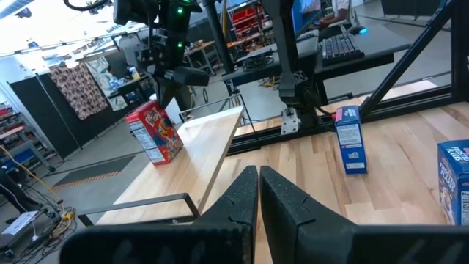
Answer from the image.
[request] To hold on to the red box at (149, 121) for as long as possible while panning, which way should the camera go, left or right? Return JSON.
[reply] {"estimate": "left"}
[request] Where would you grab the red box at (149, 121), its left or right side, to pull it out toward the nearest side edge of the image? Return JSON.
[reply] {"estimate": "left"}
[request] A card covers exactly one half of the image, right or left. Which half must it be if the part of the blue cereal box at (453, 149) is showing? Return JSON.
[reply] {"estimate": "left"}
